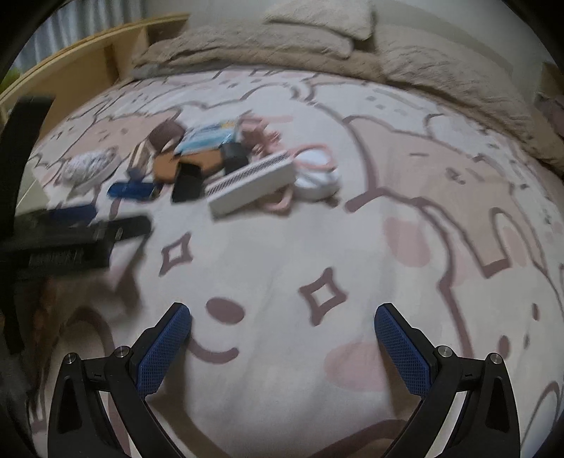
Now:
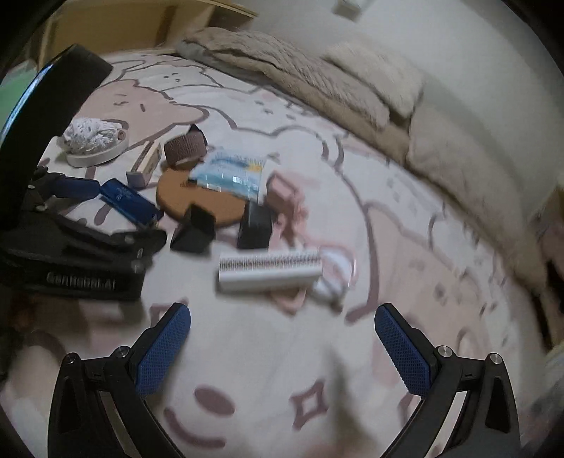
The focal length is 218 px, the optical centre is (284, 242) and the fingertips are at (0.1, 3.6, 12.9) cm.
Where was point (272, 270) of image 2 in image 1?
[248, 178]
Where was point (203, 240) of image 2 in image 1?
[195, 186]
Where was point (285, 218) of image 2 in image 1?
[260, 146]
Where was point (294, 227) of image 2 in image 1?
[269, 148]
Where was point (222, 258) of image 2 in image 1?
[208, 189]
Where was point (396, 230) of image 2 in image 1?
[385, 130]
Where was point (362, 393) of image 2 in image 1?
[386, 278]
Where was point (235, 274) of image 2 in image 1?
[218, 194]
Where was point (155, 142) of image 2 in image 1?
[141, 144]
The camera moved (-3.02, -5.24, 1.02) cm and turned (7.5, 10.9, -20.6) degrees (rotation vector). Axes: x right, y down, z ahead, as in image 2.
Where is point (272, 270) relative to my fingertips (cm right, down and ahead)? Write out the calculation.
Match in image 1: (248, 178)
Lens distortion: small
Without the rotation = (248, 178) rotated by (-7.5, -10.9, 20.6) degrees = (227, 190)
Parallax in y = 190 - 270 = -80 px
Pixels from centre = 190 - 242 = -52 px
Depth = (focal length · move down - pixels from centre · move ahead) / parallax = (218 · (-5.24) - (-52) · 1.02) / (-80) = (-1142.32 - (-53.04)) / (-80) = -1089.28 / (-80) = 13.6 cm
Right of the camera = (x - centre x) · depth / focal length = (272 - 284) · 13.6 / 218 = -0.7 cm
Down from the camera = (y - centre y) · depth / focal length = (270 - 242) · 13.6 / 218 = 1.7 cm
From the fingertips = (right, down, depth) - fingertips = (-0.7, 1.7, 13.6) - (0.1, 3.6, 12.9) = (-0.8, -1.9, 0.7) cm
Between the fingers? maybe
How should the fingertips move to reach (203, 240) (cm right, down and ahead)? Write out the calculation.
Match in image 1: (195, 186)
Lens distortion: too large to triangulate
Depth by eye ≈ 14.1 cm
Right of the camera ≈ -5.5 cm
Down from the camera ≈ -0.1 cm
From the fingertips = (right, down, depth) - fingertips = (-5.5, -0.1, 14.1) - (0.1, 3.6, 12.9) = (-5.6, -3.7, 1.2) cm
Between the fingers? no
